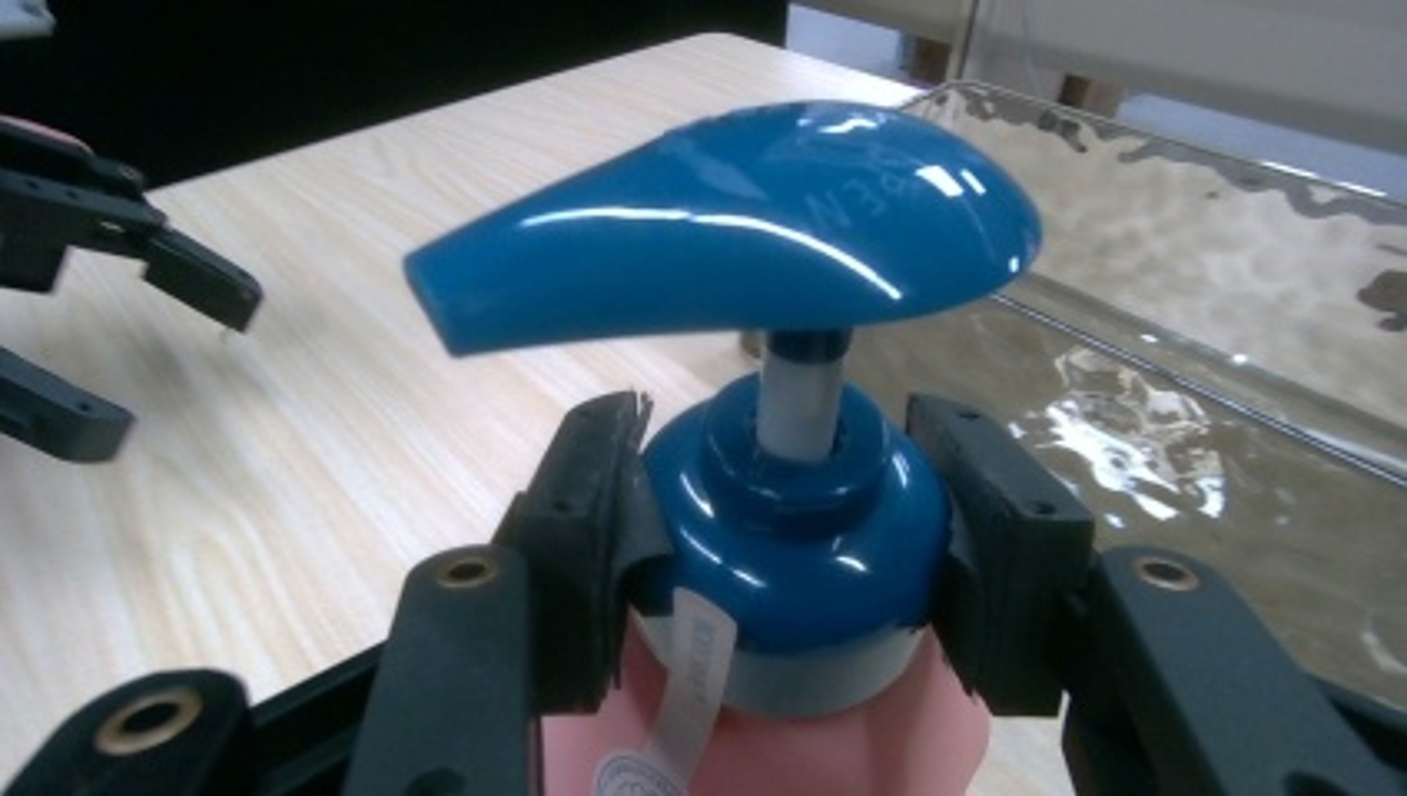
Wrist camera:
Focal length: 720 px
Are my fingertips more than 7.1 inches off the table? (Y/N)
N.
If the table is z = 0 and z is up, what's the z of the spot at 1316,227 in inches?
2.3 inches.
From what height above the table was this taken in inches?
7.6 inches.
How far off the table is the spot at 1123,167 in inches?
2.4 inches.
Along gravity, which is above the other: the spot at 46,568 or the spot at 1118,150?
The spot at 1118,150.
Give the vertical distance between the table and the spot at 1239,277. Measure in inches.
1.3 inches.
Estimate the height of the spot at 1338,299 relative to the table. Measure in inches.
1.5 inches.
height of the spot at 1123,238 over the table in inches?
1.3 inches.
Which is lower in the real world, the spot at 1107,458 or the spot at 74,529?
The spot at 74,529.
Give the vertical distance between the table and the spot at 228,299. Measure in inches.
1.4 inches.
